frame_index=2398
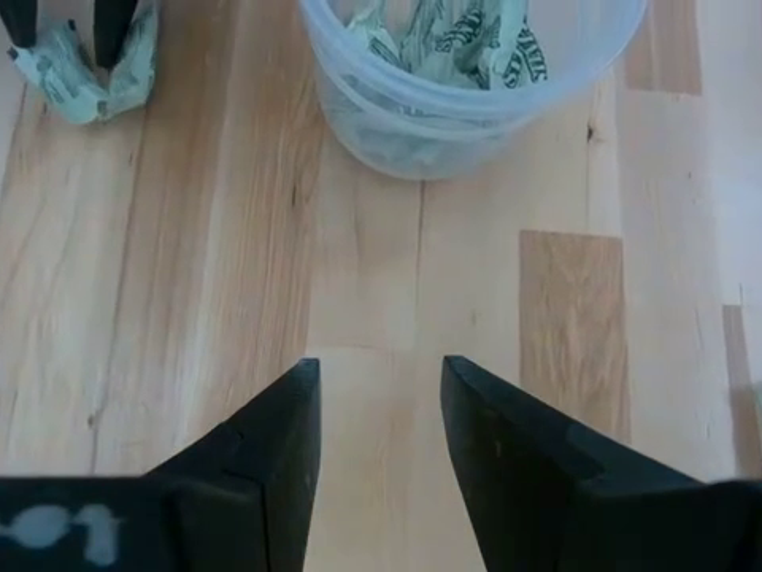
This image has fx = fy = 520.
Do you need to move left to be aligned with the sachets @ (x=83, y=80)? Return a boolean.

true

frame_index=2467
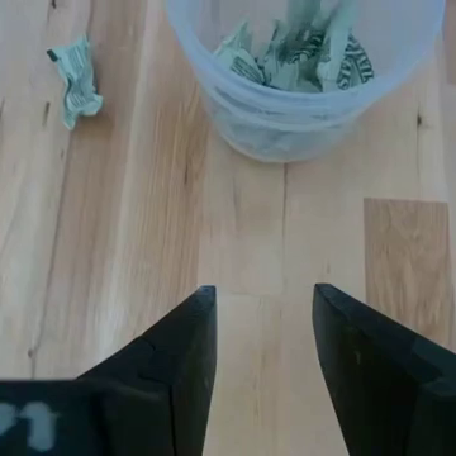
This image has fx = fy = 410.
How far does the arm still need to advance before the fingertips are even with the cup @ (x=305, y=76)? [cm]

The remaining forward travel before the fingers are even with the cup @ (x=305, y=76) is 9.5 centimeters.

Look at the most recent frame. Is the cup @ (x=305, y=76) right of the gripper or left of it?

Relative to the gripper, the cup @ (x=305, y=76) is on the right.

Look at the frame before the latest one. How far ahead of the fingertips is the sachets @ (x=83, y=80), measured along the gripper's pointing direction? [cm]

The forward distance from the fingertips along the approach axis to the sachets @ (x=83, y=80) is 12.6 centimeters.

